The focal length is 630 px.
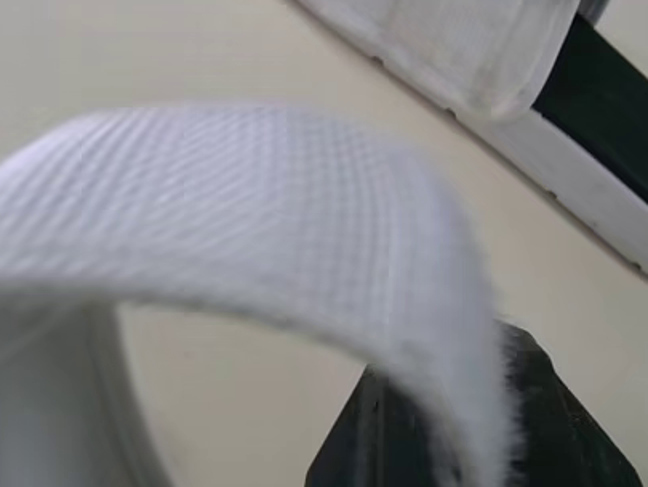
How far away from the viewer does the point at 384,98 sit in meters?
0.231

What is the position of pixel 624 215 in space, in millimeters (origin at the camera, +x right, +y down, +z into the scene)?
(112, -11, 225)

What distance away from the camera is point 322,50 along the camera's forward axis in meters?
0.232

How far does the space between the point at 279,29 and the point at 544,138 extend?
0.102 meters

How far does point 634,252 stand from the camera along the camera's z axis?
0.758ft

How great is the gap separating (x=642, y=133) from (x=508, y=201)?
2.55 inches

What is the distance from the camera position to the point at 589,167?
0.222m

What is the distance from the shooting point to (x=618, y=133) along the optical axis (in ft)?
0.759

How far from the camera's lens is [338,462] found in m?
0.067

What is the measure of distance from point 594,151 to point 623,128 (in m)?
0.025

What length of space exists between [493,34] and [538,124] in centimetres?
3.6

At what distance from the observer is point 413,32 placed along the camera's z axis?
223 millimetres

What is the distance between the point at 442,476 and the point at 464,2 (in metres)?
0.185

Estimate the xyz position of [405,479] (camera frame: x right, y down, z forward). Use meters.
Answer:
(0.008, 0.024, 0.061)

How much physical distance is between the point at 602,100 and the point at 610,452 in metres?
0.206

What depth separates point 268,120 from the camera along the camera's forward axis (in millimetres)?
70

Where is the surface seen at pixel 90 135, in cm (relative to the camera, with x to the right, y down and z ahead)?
(-2.4, -1.1, 6.8)

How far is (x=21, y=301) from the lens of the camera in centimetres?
8.0
